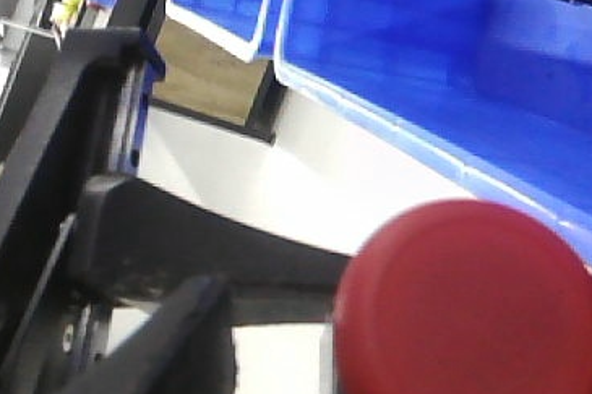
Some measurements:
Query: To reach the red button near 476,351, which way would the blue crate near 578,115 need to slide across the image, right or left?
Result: Left.
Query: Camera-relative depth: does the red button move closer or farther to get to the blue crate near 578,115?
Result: Farther.
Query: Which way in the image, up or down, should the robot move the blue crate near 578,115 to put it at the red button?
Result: Down.
